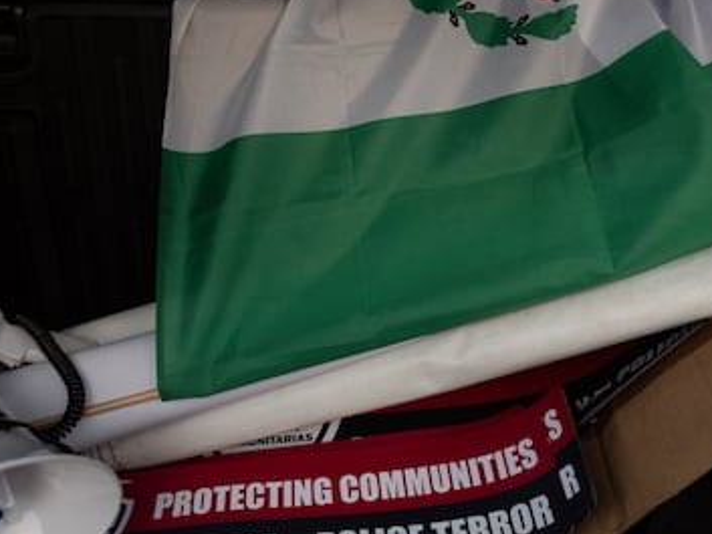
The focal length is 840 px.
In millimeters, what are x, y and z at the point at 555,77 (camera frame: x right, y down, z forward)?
(269, -255, 1129)

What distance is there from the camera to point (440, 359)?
41.2 inches

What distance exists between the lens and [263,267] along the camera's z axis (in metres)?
1.07

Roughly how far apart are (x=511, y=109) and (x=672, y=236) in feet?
0.89

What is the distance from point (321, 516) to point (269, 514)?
7 cm

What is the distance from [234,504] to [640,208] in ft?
2.12

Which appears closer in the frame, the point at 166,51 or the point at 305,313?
the point at 305,313

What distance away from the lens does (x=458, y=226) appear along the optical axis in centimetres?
106

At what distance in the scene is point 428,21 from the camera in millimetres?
1167

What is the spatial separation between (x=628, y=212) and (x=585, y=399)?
0.94 ft

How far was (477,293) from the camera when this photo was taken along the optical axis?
1034 mm

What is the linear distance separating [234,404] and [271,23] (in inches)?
20.6

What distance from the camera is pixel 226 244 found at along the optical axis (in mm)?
1088

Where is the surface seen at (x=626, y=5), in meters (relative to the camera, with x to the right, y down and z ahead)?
(0.36, -0.35, 1.12)

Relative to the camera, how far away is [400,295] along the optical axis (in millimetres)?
1046

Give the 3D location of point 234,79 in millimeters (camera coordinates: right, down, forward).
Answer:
(-166, -257, 1167)

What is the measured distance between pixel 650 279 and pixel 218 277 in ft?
1.76

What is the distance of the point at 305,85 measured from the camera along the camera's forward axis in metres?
1.15

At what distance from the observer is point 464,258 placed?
1.05 metres

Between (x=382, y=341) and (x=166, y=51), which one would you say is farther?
(x=166, y=51)
